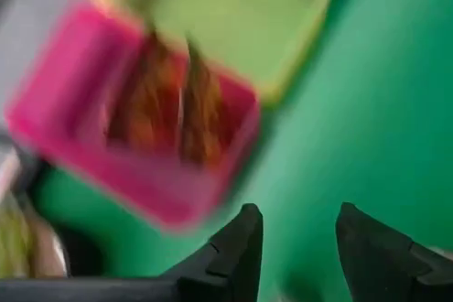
Operator: I'm aiming for the pink bin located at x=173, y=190: left or right from here?
Robot: Left.
Operator: In the direction the gripper is pointing, how far off is the pink bin? No need to be exact. Spell it out.
Robot: Seventeen centimetres.
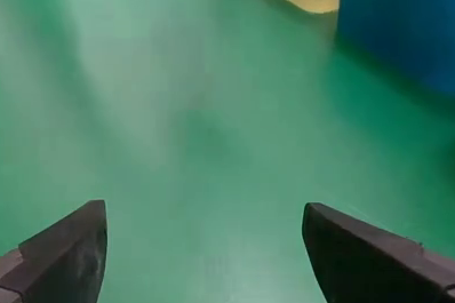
Operator: I'm aiming for the blue bin located at x=433, y=29: left or right from here?
Robot: Right.
Operator: In the direction the gripper is pointing, how far off is the blue bin located at x=433, y=29? No need to be exact. Spell it out.
Robot: Thirteen centimetres.
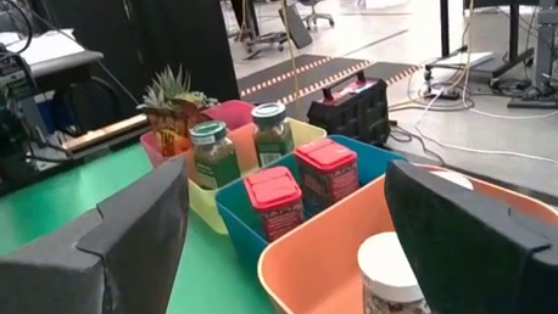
Operator: I'm aiming for the blue bin located at x=375, y=160: left or right from here?
Robot: Right.
Operator: In the direction the gripper is pointing, how far off is the jar located at x=273, y=135? No need to be exact. Spell it out.
Robot: Thirty-six centimetres.
